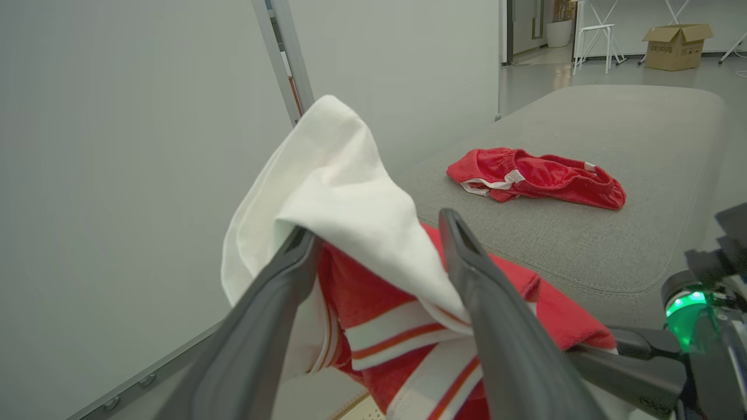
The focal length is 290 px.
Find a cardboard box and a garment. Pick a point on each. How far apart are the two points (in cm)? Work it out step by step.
Cardboard box: pixel (675, 39), depth ≈ 222.7 cm
Garment: pixel (504, 174), depth ≈ 48.1 cm
Difference in the image plane ≈ 267.0 cm
Depth difference = 222.7 − 48.1 = 174.6 cm
Straight-line distance = √(difference in the image plane² + depth difference²) = √(267.0² + 174.6²) = 319.0 cm
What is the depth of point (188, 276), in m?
0.676
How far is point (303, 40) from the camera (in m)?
0.701
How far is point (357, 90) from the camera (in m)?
0.835
